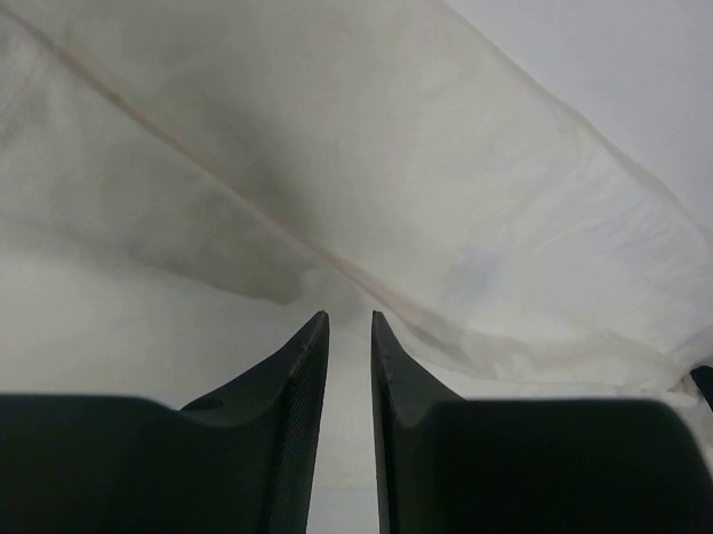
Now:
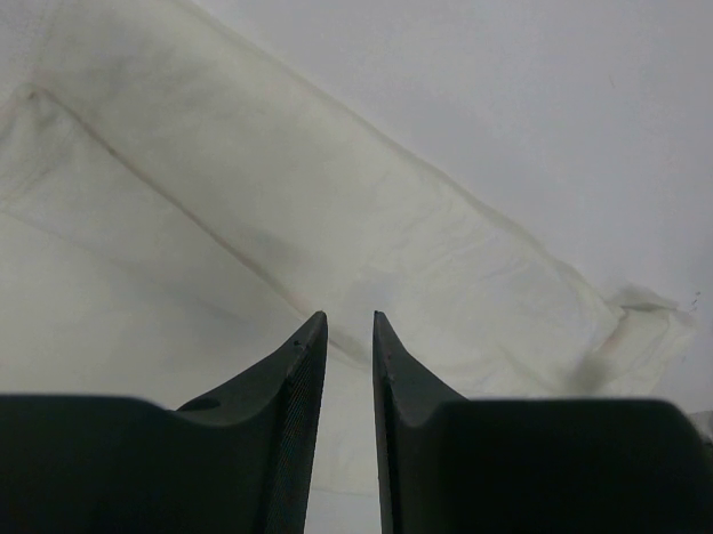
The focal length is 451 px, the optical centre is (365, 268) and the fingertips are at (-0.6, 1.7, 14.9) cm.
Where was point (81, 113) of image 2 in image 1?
[51, 32]
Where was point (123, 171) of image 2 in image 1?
[132, 127]
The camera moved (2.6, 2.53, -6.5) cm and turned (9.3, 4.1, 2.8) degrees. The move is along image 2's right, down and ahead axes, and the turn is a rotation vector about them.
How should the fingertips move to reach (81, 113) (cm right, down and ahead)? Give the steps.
In image 1: (51, 32)
Lens distortion: small
With the camera's turn undone = (51, 32) rotated by (-9.3, -4.1, -2.8) degrees = (14, 125)
Shift in x = 14 − 81 = -67 px
Pixels from centre = 14 − 365 = -351 px
Depth = (focal length × move right − pixels from centre × move ahead) ÷ shift = (451 × 2.6 − (-351) × (-6.5)) ÷ (-67) = (1172.6 − 2281.5) ÷ (-67) = -1108.9 ÷ (-67) = 16.6 cm
Right of the camera ≈ -10.6 cm
Down from the camera ≈ -5.8 cm
From the fingertips = (right, down, depth) − fingertips = (-10.6, -5.8, 16.6) − (-0.6, 1.7, 14.9) = (-10.0, -7.5, 1.7) cm
Would the fingertips close on that exact spot? no
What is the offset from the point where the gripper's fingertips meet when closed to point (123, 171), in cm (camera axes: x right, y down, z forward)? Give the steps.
In image 1: (132, 127)
Lens distortion: small
With the camera's turn undone = (132, 127) rotated by (-9.3, -4.1, -2.8) degrees = (94, 212)
Shift in y = 212 − 171 = 41 px
Pixels from centre = 212 − 268 = -56 px
Depth = (focal length × move down − pixels from centre × move ahead) ÷ shift = (451 × 2.53 − (-56) × (-6.5)) ÷ 41 = (1141.03 − 364) ÷ 41 = 777.03 ÷ 41 = 19.0 cm
Right of the camera ≈ -10.4 cm
Down from the camera ≈ -4.1 cm
From the fingertips = (right, down, depth) − fingertips = (-10.4, -4.1, 19.0) − (-0.6, 1.7, 14.9) = (-9.8, -5.8, 4.1) cm
Would the fingertips close on that exact spot? no
